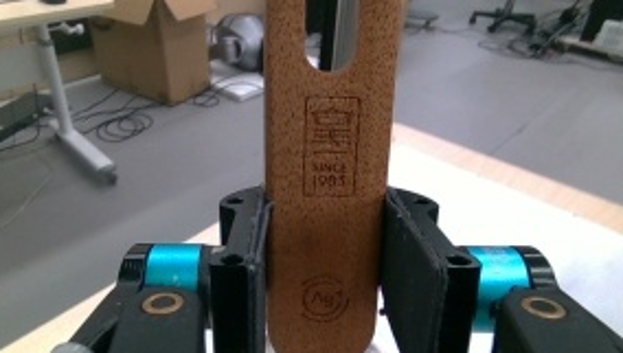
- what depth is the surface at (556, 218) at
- It's about 0.617 m away.
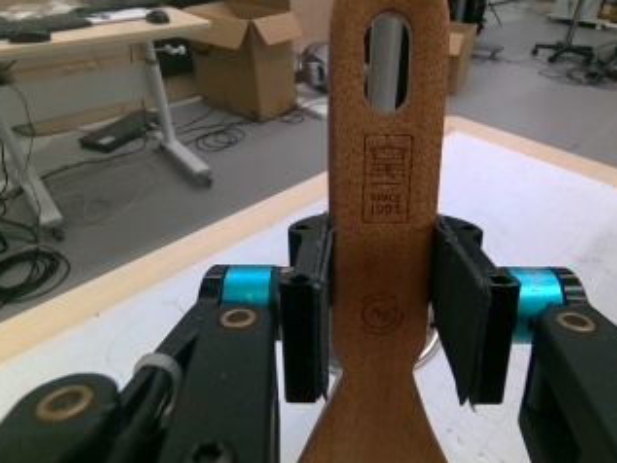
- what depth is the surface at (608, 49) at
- It's about 3.136 m away.
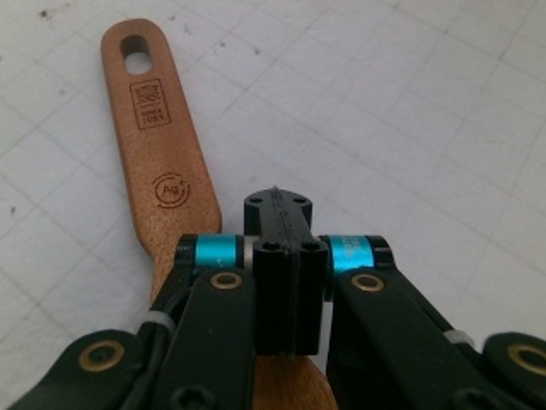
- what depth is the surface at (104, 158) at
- It's about 0.120 m away.
